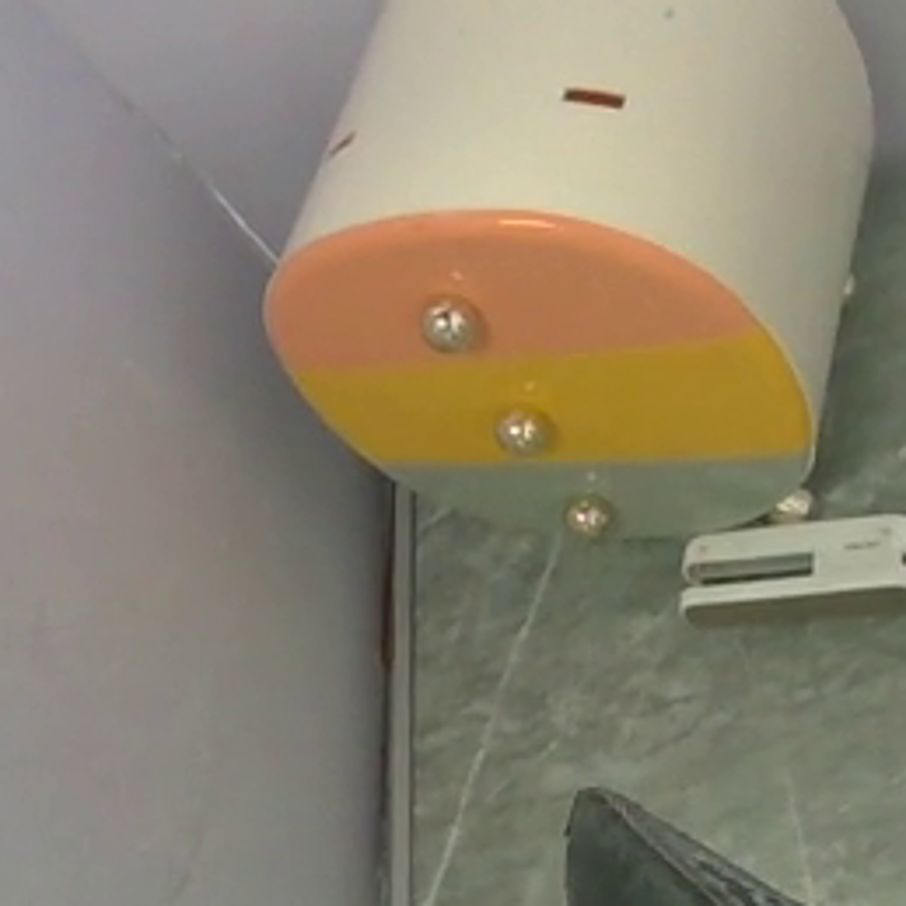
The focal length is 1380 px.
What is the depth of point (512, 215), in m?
0.493
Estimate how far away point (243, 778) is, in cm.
63.9
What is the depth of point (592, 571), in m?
0.707
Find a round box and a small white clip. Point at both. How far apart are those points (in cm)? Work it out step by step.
Round box: at (557, 288), depth ≈ 51.3 cm
Small white clip: at (837, 568), depth ≈ 60.4 cm
Gap in the image plane ≈ 17.5 cm
Depth gap = 60.4 - 51.3 = 9.1 cm
Total distance = √(gap in the image plane² + depth gap²) = √(17.5² + 9.1²) = 19.7 cm
